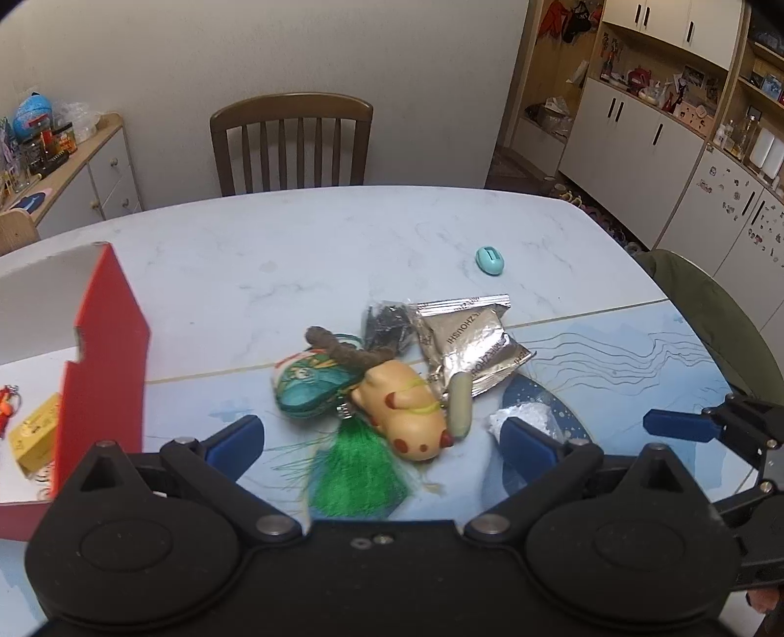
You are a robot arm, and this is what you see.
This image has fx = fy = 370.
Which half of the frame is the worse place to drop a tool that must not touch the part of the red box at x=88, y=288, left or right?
left
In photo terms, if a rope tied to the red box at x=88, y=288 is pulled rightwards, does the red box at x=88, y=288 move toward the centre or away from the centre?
toward the centre
